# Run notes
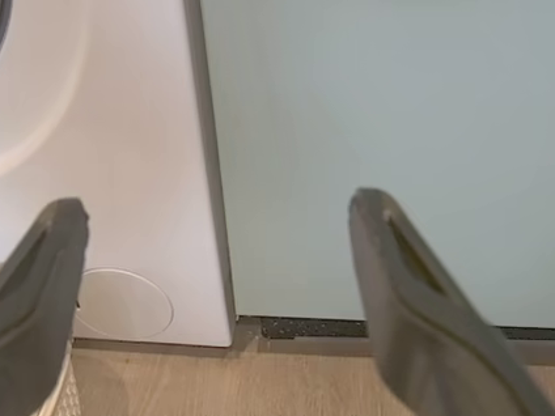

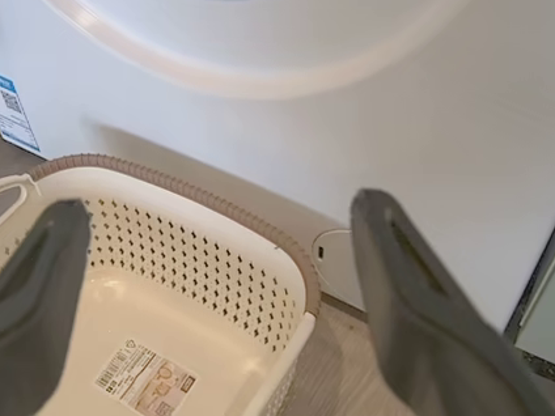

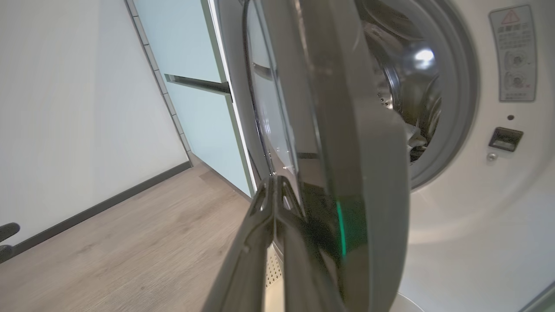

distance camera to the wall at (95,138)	864 mm
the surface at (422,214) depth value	300 mm
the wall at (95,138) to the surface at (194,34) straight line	691 mm
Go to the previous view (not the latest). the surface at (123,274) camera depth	644 mm
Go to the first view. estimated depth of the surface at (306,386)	689 mm
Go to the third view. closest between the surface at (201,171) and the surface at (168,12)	The surface at (168,12)
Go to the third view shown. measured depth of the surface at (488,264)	250 mm
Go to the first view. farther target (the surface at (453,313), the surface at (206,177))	The surface at (206,177)
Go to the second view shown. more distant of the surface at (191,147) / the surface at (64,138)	The surface at (64,138)
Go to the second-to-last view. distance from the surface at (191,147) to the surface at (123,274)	166 mm
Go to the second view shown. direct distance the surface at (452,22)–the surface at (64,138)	454 mm
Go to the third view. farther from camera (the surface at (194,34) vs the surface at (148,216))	The surface at (148,216)
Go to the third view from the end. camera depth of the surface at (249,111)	490 mm
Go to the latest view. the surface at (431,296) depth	343 mm
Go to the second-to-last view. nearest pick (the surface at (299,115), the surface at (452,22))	The surface at (452,22)
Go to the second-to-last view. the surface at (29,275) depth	87 mm
